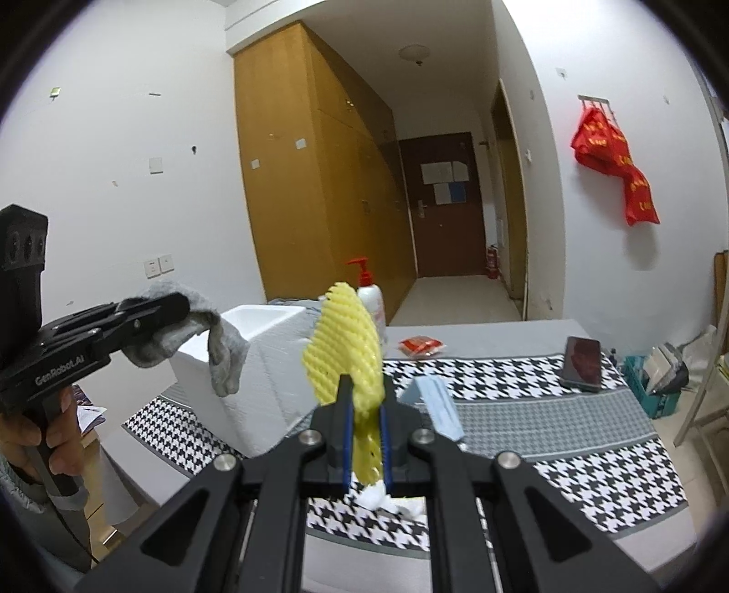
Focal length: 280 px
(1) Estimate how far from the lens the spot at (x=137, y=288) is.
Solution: I'd estimate 97.7cm.
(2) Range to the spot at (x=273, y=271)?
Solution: Roughly 180.4cm from the viewpoint.
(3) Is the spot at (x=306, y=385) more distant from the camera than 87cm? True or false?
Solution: False
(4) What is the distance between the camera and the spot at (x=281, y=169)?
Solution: It's roughly 151.1cm from the lens.
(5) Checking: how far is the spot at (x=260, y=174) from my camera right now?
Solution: Somewhere near 156.7cm.
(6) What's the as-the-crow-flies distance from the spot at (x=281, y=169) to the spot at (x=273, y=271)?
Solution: approx 67.9cm
